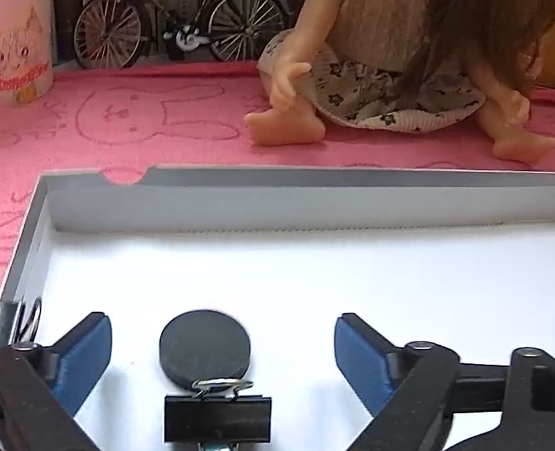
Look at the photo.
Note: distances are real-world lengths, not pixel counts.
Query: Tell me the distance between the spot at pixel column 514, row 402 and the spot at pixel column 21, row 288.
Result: 15.8 centimetres
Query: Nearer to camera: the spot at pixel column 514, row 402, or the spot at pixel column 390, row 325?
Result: the spot at pixel column 514, row 402
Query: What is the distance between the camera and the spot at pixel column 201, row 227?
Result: 22.9 centimetres
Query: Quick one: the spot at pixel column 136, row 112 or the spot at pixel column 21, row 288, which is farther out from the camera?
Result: the spot at pixel column 136, row 112
